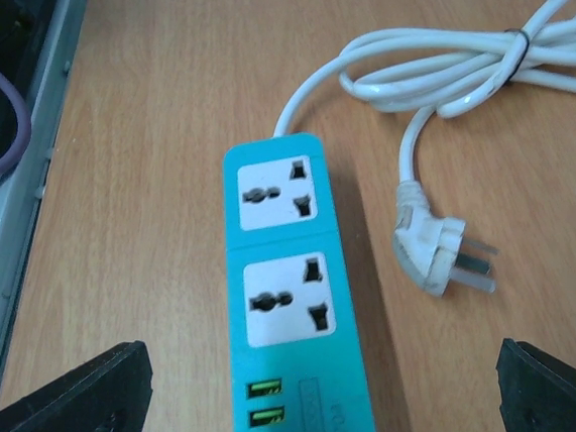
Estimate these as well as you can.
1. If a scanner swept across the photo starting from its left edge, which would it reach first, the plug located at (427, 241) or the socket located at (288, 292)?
The socket.
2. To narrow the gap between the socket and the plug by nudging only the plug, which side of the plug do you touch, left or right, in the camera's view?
Right.
